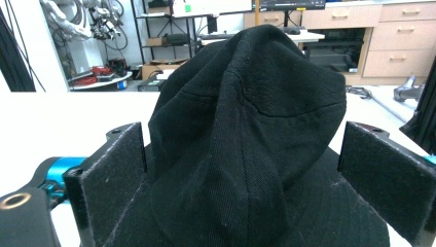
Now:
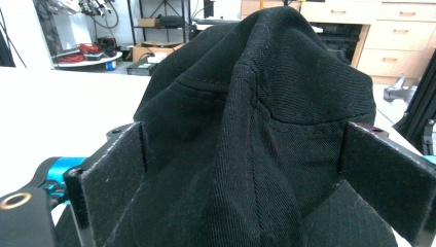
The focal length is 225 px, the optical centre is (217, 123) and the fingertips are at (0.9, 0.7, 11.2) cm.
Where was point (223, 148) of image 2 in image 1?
[216, 133]
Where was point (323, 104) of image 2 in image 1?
[301, 99]
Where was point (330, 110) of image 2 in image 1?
[307, 103]
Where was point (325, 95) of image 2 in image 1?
[302, 91]
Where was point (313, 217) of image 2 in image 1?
[304, 199]
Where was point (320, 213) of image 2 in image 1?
[312, 196]
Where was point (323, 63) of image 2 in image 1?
[299, 66]
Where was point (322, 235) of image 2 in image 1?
[313, 213]
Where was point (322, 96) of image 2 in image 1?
[300, 92]
